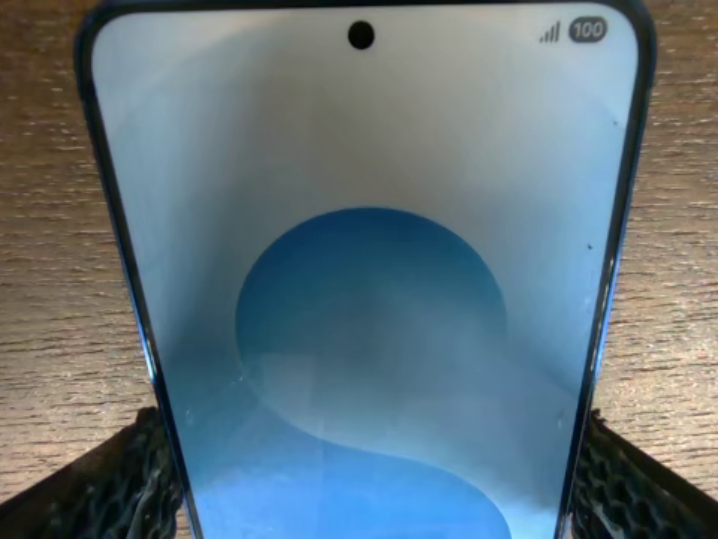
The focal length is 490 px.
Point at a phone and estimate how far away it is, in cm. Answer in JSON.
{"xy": [367, 151], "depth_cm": 6.8}
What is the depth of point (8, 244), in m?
0.083
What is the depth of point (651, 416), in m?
0.099
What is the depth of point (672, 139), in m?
0.077
